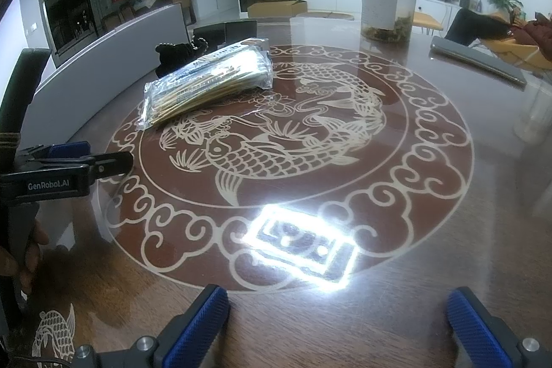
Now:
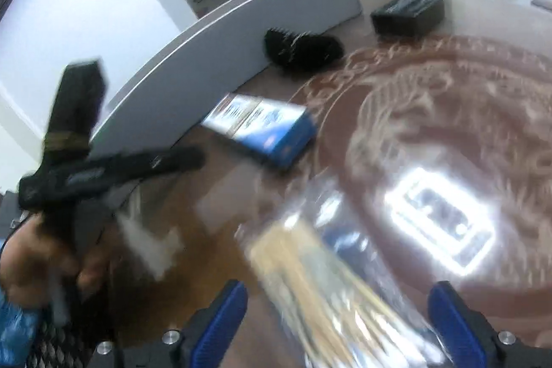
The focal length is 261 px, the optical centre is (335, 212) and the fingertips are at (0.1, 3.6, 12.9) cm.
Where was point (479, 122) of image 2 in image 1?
[258, 96]
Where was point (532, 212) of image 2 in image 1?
[296, 133]
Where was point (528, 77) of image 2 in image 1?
[310, 62]
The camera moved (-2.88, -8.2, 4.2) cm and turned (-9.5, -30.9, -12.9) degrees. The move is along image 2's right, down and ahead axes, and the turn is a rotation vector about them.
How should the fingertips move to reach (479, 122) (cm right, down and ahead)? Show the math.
Same point in image 1: (258, 96)
Lens distortion: large, but it mostly cancels out here
Without the rotation = (258, 96) rotated by (9.5, 30.9, 12.9) degrees = (438, 37)
Shift in y = 37 − 122 = -85 px
Pixels from centre = 37 − 212 = -175 px
Depth = (focal length × move down − pixels from centre × move ahead) ÷ shift = (261 × (-8.2) − (-175) × 4.2) ÷ (-85) = (-2140.2 − (-735)) ÷ (-85) = -1405.2 ÷ (-85) = 16.5 cm
Right of the camera ≈ 10.7 cm
Down from the camera ≈ -6.7 cm
From the fingertips = (right, down, depth) − fingertips = (10.7, -6.7, 16.5) − (0.1, 3.6, 12.9) = (10.6, -10.3, 3.6) cm
Between the fingers? no
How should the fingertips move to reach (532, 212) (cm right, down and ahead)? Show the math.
Same point in image 1: (296, 133)
Lens distortion: large, but it mostly cancels out here
Without the rotation = (296, 133) rotated by (9.5, 30.9, 12.9) degrees = (473, 82)
Shift in y = 82 − 212 = -130 px
Pixels from centre = 82 − 212 = -130 px
Depth = (focal length × move down − pixels from centre × move ahead) ÷ shift = (261 × (-8.2) − (-130) × 4.2) ÷ (-130) = (-2140.2 − (-546)) ÷ (-130) = -1594.2 ÷ (-130) = 12.3 cm
Right of the camera ≈ 11.7 cm
Down from the camera ≈ 0.0 cm
From the fingertips = (right, down, depth) − fingertips = (11.7, 0.0, 12.3) − (0.1, 3.6, 12.9) = (11.6, -3.6, -0.6) cm
Between the fingers? no
